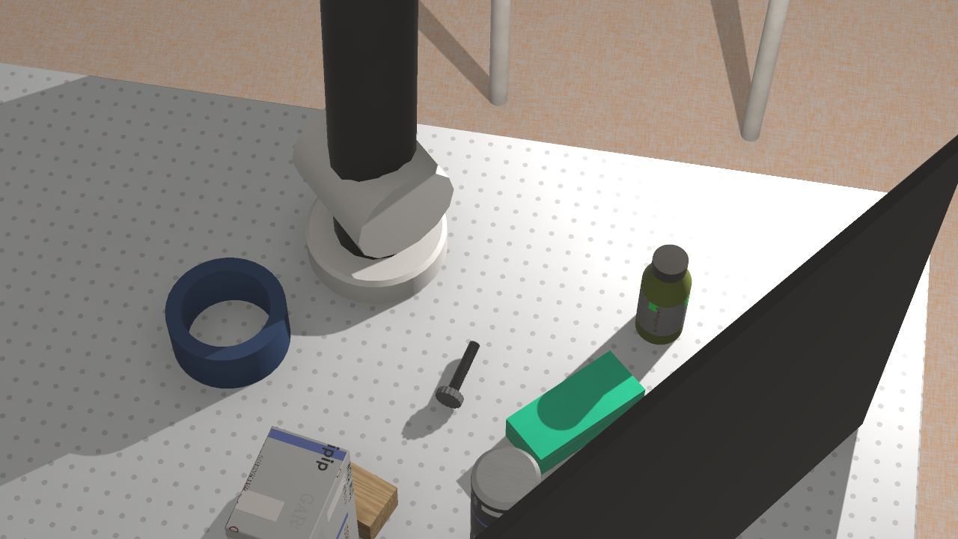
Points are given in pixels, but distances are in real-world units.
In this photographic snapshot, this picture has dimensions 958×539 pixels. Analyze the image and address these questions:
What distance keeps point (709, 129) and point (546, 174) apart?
107.1 centimetres

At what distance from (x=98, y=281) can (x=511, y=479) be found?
18.26 inches

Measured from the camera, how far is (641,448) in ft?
3.286

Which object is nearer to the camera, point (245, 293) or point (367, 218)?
point (367, 218)

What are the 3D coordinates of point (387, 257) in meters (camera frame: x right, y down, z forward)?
(-0.080, -0.010, 1.583)

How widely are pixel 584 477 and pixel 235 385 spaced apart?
2.106 ft

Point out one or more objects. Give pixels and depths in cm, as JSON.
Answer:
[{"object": "bolt", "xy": [452, 391], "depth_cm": 152.4}]

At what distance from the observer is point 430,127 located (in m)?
1.705

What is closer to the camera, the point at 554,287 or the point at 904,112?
the point at 554,287

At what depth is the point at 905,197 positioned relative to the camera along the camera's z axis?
3.433 ft

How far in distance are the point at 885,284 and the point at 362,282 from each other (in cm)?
55.6

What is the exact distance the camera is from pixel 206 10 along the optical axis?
282.0cm

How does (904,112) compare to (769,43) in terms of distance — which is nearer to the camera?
(769,43)

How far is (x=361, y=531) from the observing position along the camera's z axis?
1.465 meters

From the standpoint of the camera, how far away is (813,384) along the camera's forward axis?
3.875 ft

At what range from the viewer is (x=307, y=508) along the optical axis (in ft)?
4.242

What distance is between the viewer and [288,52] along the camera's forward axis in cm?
277.6

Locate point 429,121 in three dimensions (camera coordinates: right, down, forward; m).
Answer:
(-0.073, -0.221, 2.706)
